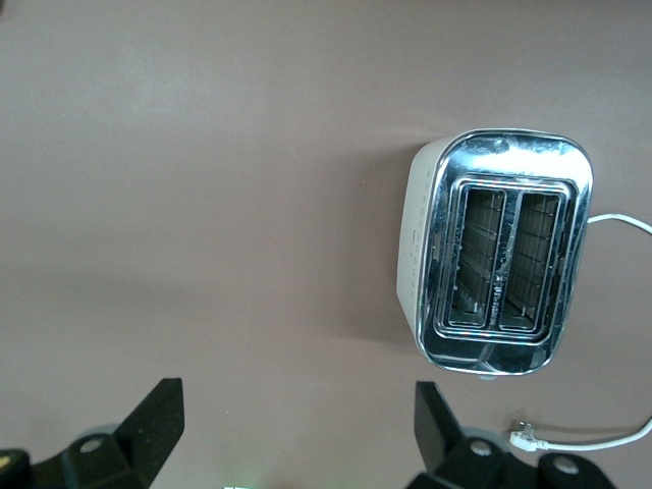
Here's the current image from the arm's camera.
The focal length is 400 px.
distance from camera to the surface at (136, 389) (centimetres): 63
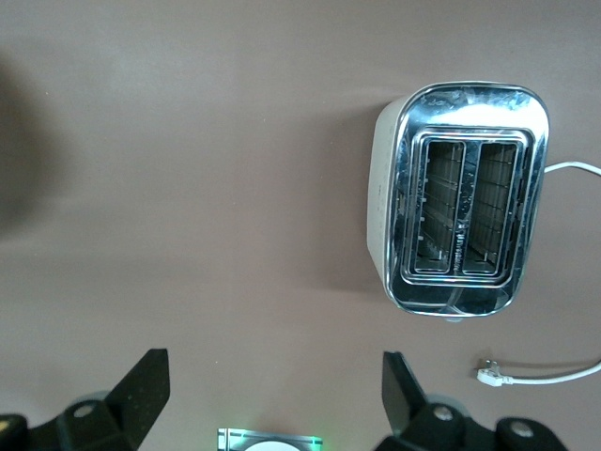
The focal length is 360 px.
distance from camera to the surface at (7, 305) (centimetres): 62
